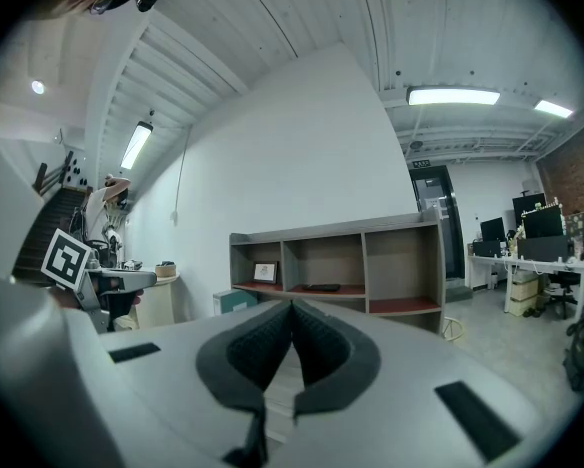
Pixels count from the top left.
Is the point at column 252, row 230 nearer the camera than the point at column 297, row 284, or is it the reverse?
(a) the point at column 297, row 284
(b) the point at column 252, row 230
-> a
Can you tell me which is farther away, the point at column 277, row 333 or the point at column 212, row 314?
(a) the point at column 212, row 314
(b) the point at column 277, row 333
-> a
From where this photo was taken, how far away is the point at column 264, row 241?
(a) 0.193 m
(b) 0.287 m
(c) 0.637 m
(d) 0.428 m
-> c
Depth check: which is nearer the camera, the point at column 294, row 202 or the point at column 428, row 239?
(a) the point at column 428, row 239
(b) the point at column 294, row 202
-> a
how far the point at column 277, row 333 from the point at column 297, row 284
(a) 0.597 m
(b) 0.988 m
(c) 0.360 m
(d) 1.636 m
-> a
